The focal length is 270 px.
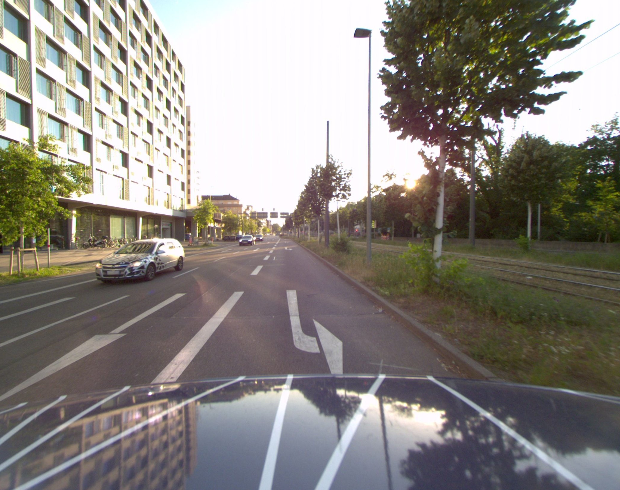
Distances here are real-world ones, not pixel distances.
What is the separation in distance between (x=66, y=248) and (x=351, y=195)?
25.5 m

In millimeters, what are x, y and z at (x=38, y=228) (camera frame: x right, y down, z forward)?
(-11963, -721, 11007)

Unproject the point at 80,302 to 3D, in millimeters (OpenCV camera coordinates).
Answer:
(-6140, 1541, 6824)

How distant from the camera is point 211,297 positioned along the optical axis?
23.7 feet

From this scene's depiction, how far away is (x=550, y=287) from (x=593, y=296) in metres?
0.86

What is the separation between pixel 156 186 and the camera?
34.9 meters

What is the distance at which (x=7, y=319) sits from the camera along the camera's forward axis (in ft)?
17.9

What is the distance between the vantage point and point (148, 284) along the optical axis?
923cm

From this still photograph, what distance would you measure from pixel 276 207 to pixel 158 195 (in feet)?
123

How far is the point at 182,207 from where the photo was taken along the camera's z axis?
4478cm

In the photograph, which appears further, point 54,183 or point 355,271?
point 54,183

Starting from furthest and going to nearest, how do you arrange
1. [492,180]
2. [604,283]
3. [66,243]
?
[492,180] → [66,243] → [604,283]

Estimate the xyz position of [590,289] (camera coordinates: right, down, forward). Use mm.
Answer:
(7169, 1144, 7607)

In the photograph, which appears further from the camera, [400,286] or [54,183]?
[54,183]

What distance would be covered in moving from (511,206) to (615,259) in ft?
82.3

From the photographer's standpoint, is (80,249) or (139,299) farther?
(80,249)

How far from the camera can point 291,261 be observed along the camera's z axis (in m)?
15.6

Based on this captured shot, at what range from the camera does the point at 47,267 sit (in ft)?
38.9

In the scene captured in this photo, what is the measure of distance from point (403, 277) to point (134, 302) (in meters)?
7.12

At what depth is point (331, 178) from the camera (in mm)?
15140

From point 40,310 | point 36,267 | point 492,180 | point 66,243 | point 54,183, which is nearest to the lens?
point 40,310

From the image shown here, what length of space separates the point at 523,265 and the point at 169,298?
14.2m

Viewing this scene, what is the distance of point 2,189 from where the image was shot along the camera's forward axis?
8.99m
